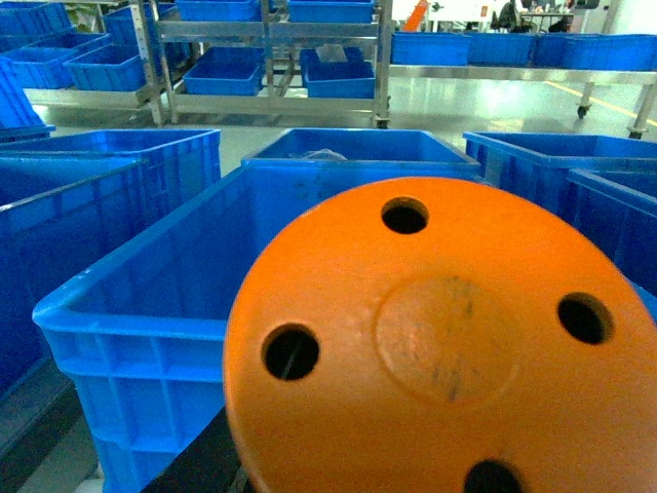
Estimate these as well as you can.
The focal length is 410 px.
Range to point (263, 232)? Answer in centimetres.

Its depth is about 61.2 centimetres.

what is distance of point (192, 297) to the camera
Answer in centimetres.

Roughly 37.7 centimetres.

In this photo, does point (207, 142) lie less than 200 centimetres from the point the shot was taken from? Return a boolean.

True

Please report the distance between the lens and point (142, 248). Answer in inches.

I'd estimate 11.2 inches.

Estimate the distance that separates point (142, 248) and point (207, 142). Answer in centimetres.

I get 72.2 centimetres.

